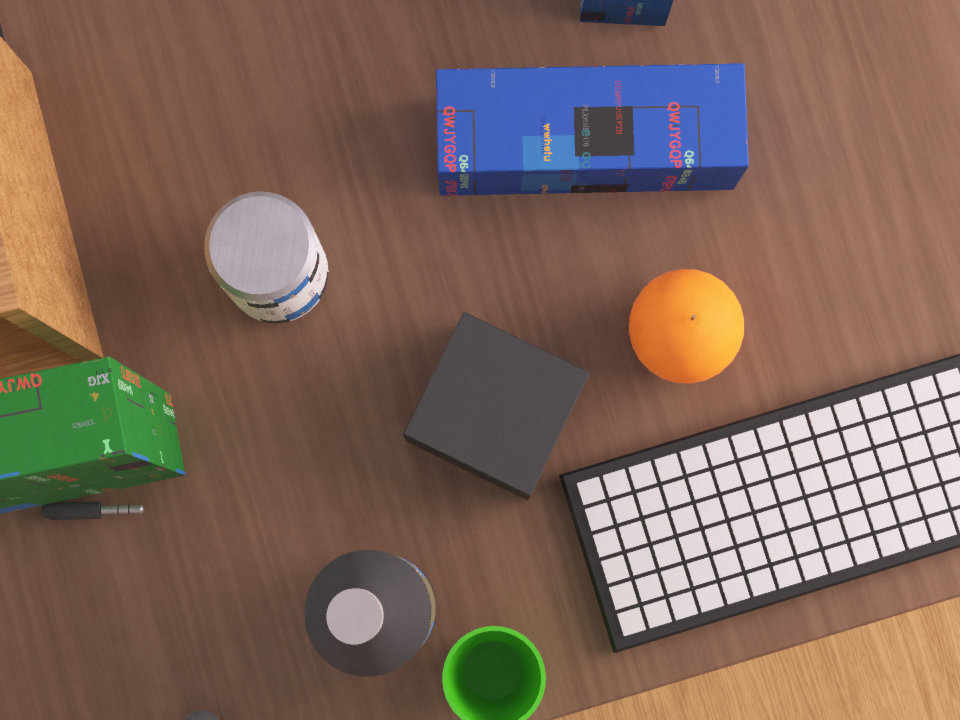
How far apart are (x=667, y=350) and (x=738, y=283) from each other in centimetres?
10.5

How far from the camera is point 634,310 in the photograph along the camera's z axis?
1.25 meters

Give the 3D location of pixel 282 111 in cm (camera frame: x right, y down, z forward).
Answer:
(-14.4, -18.1, 131.8)

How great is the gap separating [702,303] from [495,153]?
0.17 meters

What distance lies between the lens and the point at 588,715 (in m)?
1.89

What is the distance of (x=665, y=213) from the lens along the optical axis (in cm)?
130.9

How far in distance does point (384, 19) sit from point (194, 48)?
0.14 metres

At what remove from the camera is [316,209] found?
4.294 feet

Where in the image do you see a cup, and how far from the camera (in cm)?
(494, 675), 126.4 cm

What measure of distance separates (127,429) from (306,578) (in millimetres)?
237

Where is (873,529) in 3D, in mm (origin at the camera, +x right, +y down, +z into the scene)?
(276, 119, 1267)

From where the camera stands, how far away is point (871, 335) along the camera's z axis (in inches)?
51.11

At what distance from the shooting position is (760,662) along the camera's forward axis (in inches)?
74.56

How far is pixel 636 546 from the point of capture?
126.5cm

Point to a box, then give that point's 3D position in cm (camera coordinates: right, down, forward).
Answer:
[495, 405], at (1.1, 3.1, 122.7)

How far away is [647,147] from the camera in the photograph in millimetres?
1237
